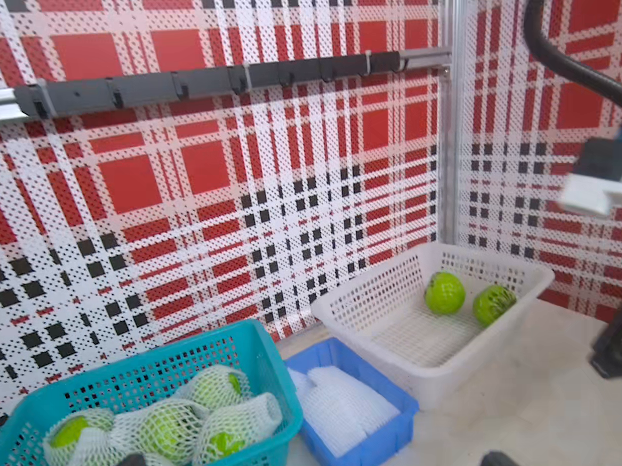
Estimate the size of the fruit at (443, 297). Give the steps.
True size ≈ 7.5 cm
Opposite edges: (437, 313), (453, 275)
Size in the image = √((453 - 437)² + (313 - 275)²) = 41 px
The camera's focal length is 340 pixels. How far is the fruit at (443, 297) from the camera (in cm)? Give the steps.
Distance = focal length · true size / size in the image = 340 · 7.5 / 41 = 62.2 cm
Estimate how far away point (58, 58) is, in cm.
41.9
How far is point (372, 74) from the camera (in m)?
0.624
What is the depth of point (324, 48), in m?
0.601
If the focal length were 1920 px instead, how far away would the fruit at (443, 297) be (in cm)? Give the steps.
Distance = focal length · true size / size in the image = 1920 · 7.5 / 41 = 351.2 cm
